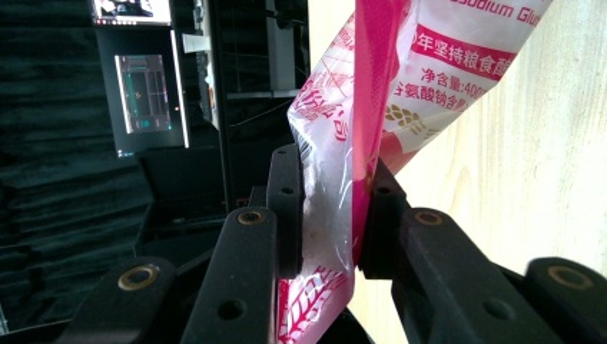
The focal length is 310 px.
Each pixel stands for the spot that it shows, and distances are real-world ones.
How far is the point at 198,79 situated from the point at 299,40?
56.2 centimetres

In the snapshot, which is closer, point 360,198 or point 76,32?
point 360,198

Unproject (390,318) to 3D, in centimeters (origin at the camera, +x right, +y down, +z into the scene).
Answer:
(11.8, 19.9, 42.0)

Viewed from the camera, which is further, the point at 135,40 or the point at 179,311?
the point at 135,40

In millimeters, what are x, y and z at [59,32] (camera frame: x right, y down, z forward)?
(-1293, -740, 1635)

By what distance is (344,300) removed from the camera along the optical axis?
88 mm

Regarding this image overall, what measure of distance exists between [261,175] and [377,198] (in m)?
1.751

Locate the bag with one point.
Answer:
(400, 72)

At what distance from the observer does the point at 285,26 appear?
1249 millimetres

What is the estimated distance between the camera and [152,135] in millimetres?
1559

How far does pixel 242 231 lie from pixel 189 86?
5.634ft

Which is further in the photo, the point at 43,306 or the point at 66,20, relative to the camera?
the point at 43,306

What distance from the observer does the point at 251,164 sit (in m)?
1.753

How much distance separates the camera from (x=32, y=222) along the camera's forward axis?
1796 mm

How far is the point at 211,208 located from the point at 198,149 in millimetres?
395

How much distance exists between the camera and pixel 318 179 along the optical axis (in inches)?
3.66

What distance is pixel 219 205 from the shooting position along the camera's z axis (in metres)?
1.843

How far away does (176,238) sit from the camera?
151.4cm
